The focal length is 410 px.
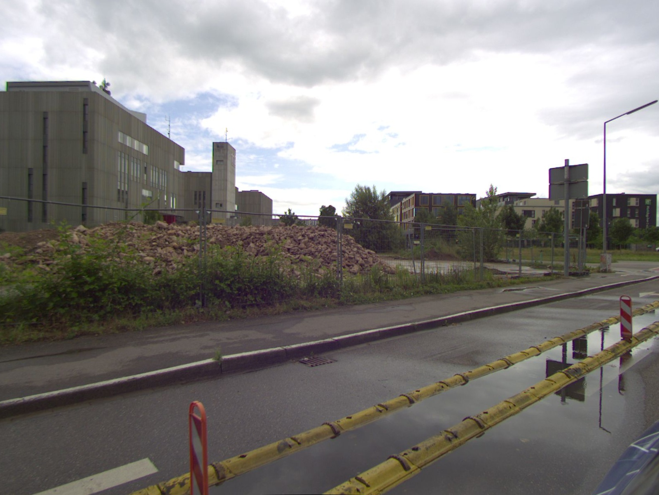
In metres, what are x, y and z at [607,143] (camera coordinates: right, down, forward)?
(15.60, -5.63, 23.48)

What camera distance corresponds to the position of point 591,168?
1825 cm

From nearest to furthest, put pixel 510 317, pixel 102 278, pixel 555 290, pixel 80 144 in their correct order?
pixel 102 278
pixel 510 317
pixel 555 290
pixel 80 144

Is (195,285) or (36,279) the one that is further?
(195,285)

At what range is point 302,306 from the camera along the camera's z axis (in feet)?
28.7

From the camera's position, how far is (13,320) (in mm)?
5953

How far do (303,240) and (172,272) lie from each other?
11364mm

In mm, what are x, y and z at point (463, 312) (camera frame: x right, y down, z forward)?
(2900, 1362, 8960)

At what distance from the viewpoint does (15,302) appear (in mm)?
6058

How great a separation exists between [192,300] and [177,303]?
1.01ft

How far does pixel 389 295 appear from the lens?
10.6 meters

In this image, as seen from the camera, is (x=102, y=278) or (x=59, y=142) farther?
(x=59, y=142)

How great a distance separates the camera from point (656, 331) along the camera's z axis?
7514 mm

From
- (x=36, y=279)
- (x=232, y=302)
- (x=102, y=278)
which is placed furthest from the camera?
(x=232, y=302)

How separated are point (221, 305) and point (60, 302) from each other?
267cm

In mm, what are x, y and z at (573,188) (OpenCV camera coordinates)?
(10964, -2556, 18722)

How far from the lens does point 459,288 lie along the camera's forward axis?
506 inches

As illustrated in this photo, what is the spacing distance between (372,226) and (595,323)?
142 ft

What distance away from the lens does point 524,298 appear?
11.6 m

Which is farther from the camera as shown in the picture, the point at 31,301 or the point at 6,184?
the point at 6,184

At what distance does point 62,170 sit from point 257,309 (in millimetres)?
68367

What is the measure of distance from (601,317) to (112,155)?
7409 cm

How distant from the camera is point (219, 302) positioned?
7.86 meters
